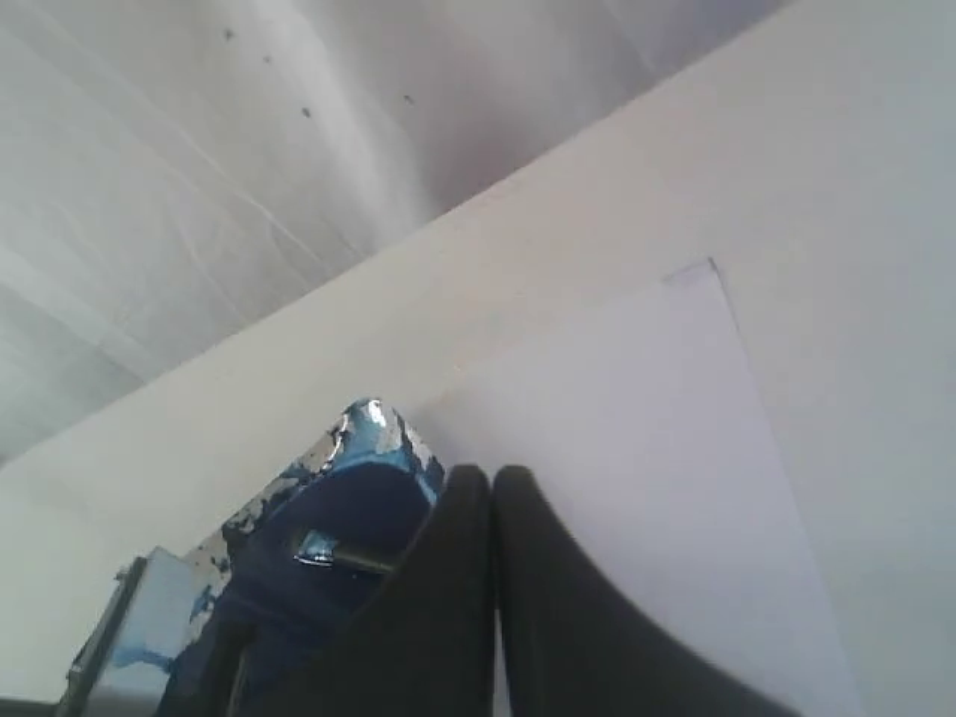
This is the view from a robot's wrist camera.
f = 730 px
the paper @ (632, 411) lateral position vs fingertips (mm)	right by 89
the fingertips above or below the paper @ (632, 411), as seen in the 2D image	below
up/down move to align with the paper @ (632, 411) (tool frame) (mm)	down by 116
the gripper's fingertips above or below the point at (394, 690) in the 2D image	above
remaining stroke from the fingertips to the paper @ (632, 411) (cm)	27.1
